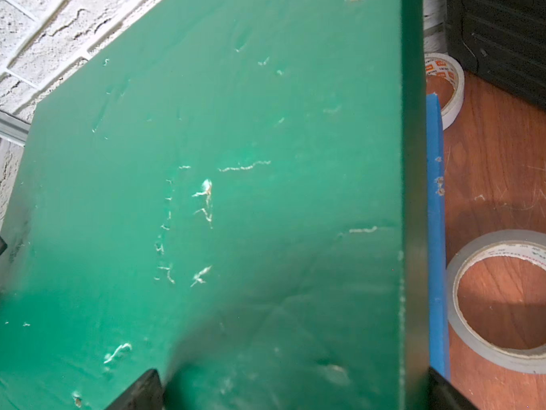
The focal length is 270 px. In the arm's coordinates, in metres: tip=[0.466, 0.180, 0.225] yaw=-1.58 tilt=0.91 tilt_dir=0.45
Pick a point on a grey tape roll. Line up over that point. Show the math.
Grey tape roll: at (527, 302)
Going straight down, the gripper lands at: (294, 385)
Offset right in the picture ≈ 0.109 m
Offset up in the picture ≈ 0.040 m
Picture right, in the arm's axes = (cos(yaw), sin(yaw)) = (cos(-1.58), sin(-1.58)) = (-0.009, -1.000)
Picture up, in the arm's axes = (-sin(yaw), cos(yaw)) = (1.000, -0.009)
Move = offset right · picture right + offset up · picture up = 0.109 · (-0.009, -1.000) + 0.040 · (1.000, -0.009) = (0.039, -0.109) m
New position = tip + move = (0.466, 0.180) + (0.039, -0.109) = (0.505, 0.071) m
Length of the move = √(0.039² + (-0.109)²) = 0.116 m
Already lined up (within 0.02 m)? 0.116 ≥ 0.02, so no
